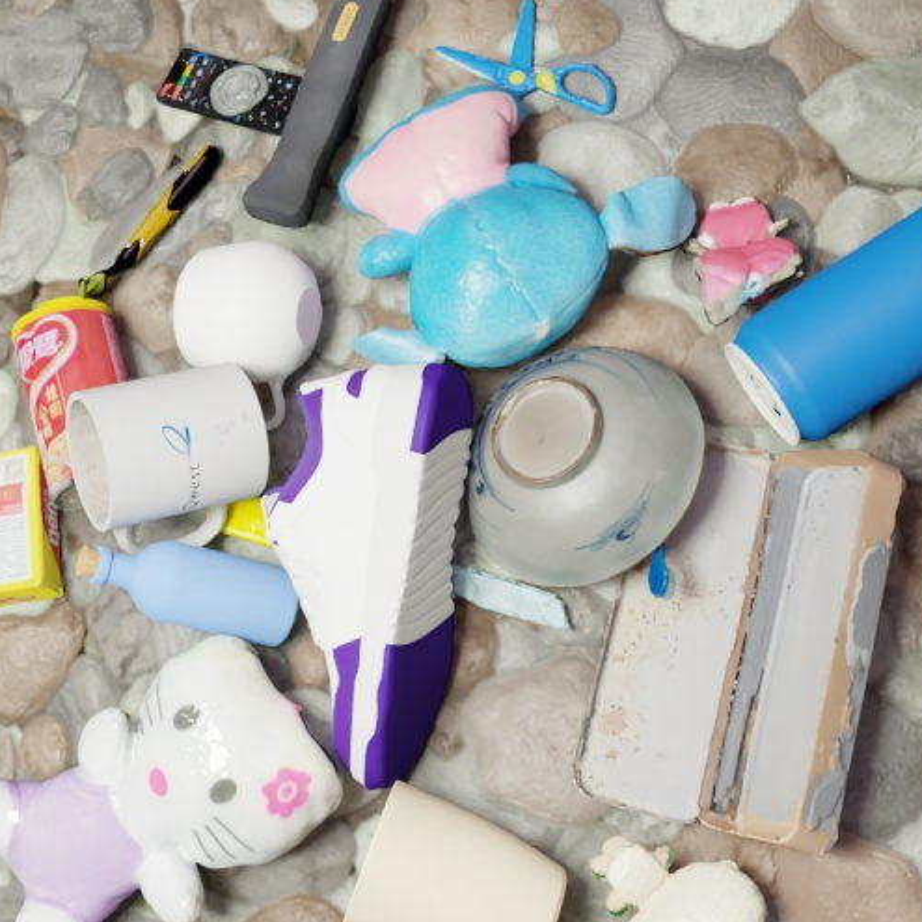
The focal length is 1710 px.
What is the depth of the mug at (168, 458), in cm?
101.9
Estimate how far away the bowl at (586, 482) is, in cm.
97.6
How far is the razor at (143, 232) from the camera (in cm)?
114.4
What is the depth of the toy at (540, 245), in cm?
104.1
